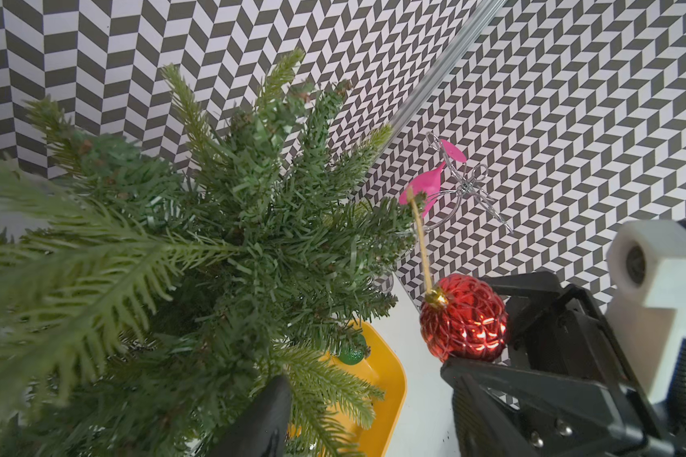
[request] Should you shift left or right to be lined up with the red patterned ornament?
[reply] Right
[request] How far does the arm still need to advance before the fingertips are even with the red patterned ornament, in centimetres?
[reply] 6.1 centimeters
